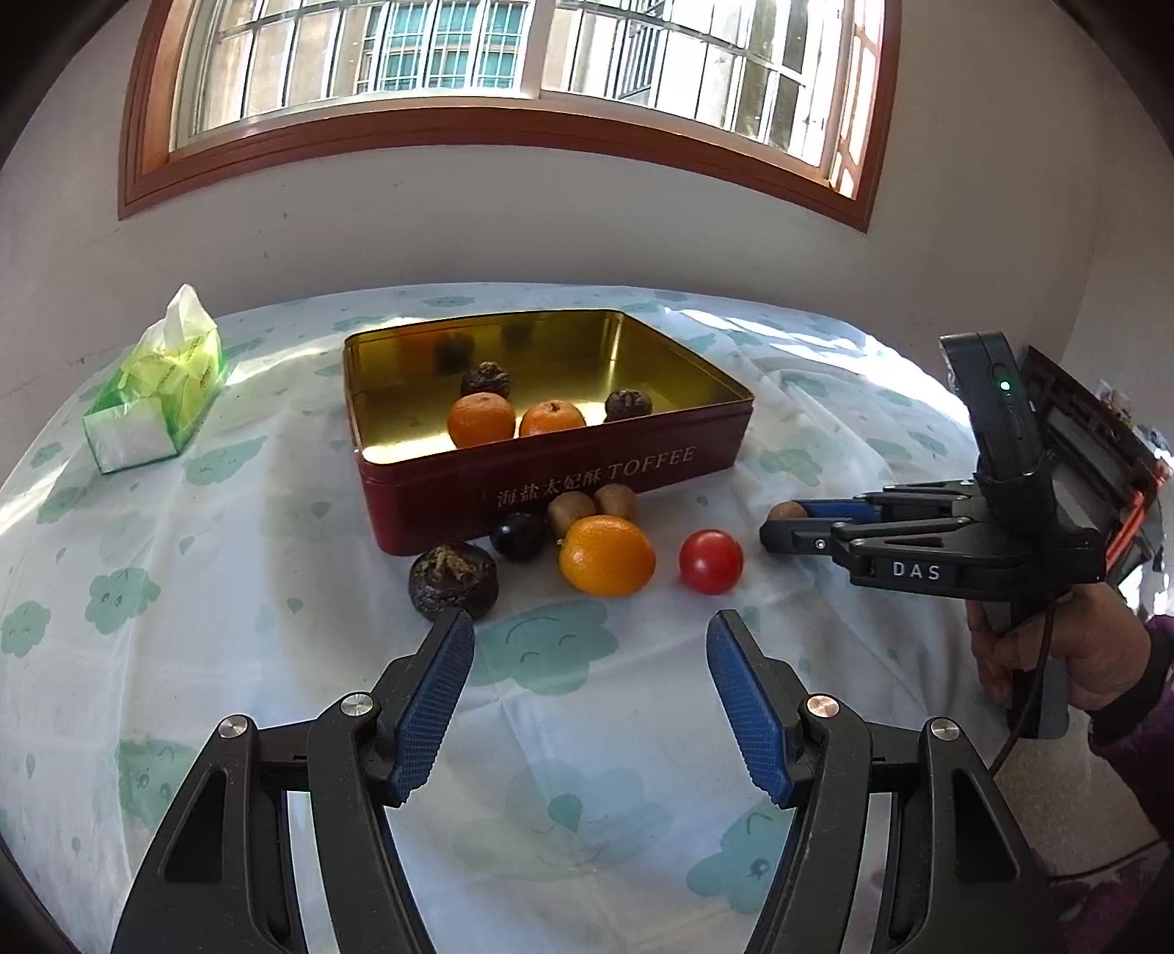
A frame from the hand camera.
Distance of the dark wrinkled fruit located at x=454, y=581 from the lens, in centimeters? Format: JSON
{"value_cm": 16.7}
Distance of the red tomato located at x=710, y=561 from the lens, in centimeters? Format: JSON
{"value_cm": 19.4}
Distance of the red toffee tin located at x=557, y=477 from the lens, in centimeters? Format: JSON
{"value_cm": 21.9}
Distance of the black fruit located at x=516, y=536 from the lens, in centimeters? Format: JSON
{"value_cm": 19.8}
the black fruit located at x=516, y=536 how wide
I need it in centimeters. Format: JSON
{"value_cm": 2.3}
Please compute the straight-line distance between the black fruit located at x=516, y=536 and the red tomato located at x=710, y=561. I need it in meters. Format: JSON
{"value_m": 0.087}
